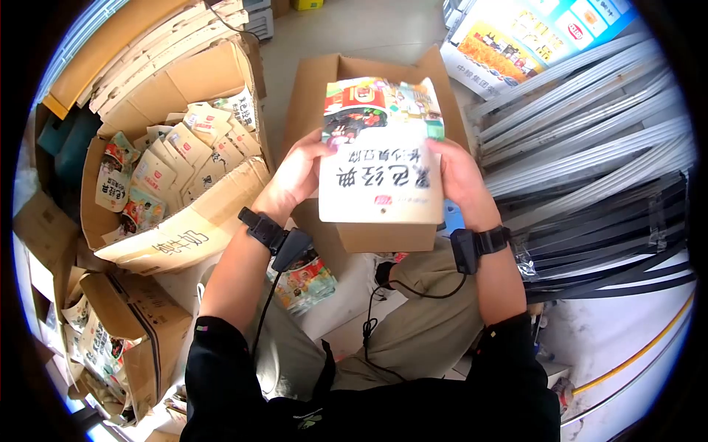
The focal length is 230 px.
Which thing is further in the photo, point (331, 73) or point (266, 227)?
point (331, 73)

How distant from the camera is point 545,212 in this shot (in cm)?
58.1

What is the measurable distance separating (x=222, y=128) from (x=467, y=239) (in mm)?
725

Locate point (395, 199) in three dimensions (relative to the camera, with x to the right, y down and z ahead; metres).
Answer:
(0.051, -0.026, 0.304)

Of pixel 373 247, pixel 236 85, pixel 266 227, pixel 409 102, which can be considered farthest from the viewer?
pixel 236 85

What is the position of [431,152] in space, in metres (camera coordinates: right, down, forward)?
(0.108, -0.099, 0.314)

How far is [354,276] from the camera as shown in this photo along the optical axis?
31.50 inches

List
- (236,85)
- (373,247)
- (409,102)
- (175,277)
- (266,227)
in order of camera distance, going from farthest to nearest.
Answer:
(175,277), (236,85), (373,247), (409,102), (266,227)

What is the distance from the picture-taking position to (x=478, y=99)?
1163mm

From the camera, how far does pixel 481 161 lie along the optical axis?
997 millimetres

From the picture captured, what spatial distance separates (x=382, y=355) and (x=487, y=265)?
30.7 cm

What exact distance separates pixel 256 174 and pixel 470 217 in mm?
398

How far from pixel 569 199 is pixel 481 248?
605 millimetres

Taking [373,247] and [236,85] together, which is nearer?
[373,247]

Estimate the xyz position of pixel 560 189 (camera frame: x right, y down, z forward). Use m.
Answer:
(0.799, -0.119, 0.623)

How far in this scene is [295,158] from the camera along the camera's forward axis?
292mm

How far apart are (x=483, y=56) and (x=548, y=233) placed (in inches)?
38.24

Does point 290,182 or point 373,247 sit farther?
point 373,247

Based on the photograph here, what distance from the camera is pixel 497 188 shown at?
85.0 cm

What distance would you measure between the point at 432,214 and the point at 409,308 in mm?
254

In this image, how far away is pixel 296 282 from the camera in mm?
678

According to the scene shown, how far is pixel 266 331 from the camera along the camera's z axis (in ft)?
1.100

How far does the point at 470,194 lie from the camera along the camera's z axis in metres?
0.306
